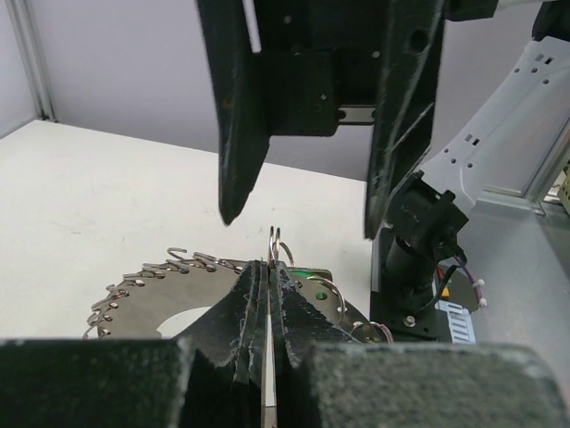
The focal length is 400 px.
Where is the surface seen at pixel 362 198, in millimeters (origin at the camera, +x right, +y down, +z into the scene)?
(134, -26, 705)

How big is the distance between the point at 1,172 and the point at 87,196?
17.0cm

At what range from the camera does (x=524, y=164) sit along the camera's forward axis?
2.402 feet

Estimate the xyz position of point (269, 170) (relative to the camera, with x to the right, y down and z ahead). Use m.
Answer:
(-0.029, -0.079, 0.741)

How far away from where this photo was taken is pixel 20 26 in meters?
0.776

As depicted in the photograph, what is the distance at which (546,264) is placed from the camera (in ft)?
2.027

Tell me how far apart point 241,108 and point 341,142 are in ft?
2.081

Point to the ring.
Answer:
[146,295]

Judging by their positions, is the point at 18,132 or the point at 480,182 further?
the point at 18,132

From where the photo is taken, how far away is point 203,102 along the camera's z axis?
810mm

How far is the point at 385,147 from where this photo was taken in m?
0.158

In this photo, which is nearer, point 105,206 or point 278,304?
point 278,304

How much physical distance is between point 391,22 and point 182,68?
0.698 meters

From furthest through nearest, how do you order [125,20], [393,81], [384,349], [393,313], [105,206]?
[125,20] > [105,206] > [393,313] > [393,81] > [384,349]

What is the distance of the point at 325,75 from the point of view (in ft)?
0.679

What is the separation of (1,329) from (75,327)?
7.6 centimetres

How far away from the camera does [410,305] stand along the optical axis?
1.649 feet

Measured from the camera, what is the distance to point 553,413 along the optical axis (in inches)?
1.20
